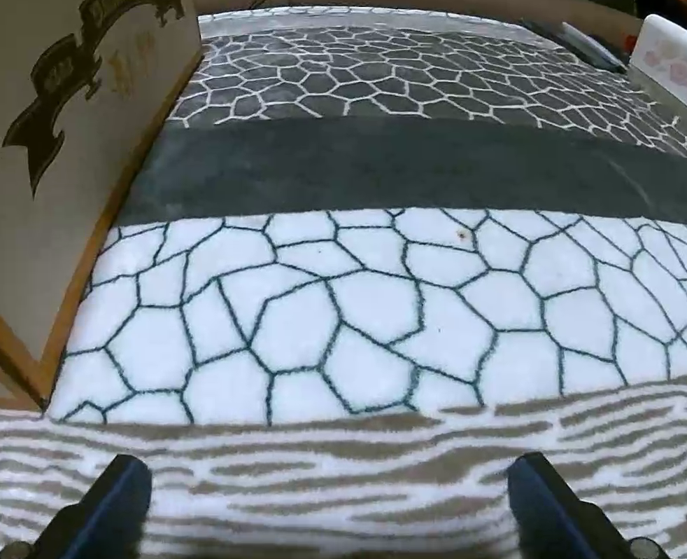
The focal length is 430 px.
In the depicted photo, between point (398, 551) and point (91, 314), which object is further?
point (91, 314)

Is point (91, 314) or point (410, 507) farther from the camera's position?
point (91, 314)

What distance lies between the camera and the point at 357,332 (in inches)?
6.18

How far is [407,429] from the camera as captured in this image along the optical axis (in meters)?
0.13

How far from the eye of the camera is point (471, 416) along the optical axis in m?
0.13

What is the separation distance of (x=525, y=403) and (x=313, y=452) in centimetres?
7.5

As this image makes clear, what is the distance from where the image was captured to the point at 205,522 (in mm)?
109

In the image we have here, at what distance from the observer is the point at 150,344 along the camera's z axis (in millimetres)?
153

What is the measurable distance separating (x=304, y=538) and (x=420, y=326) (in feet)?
0.28

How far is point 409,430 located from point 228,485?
0.06 metres

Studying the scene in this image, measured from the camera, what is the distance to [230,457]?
4.89 inches

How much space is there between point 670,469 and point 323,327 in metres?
0.15

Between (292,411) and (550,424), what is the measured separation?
0.09 meters

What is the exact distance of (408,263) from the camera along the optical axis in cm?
18.0

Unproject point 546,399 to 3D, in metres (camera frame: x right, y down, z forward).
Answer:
(0.073, 0.040, 0.138)

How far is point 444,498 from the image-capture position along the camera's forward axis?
116mm

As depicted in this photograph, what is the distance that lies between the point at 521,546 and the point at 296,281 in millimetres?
127

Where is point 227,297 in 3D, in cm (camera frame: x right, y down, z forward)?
(-4.6, 0.6, 16.8)

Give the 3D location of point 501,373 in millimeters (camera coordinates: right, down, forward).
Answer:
(57, 32, 146)

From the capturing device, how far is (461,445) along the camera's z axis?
12.7cm
